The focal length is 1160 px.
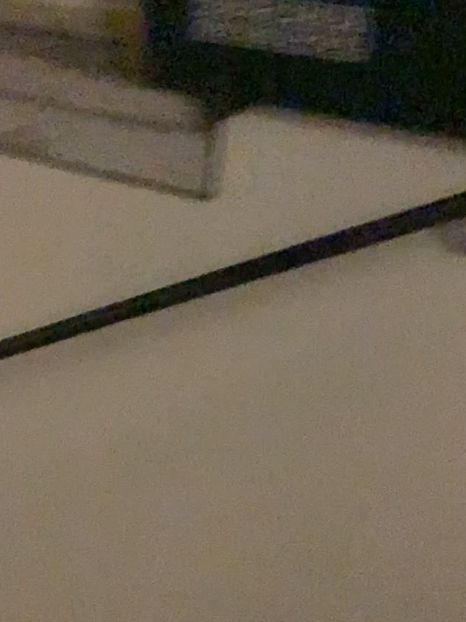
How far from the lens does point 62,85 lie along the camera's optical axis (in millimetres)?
1868

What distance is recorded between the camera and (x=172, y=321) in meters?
1.94

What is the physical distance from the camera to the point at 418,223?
1.70 m

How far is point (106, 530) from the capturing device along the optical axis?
2178mm

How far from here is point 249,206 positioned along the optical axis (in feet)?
5.92

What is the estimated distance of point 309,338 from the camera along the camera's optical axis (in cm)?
184

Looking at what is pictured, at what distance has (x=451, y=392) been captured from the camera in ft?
5.79

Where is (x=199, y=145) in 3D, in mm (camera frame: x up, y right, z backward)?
(253, -52, -1801)

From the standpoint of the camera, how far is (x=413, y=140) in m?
1.63

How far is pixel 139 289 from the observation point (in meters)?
1.95
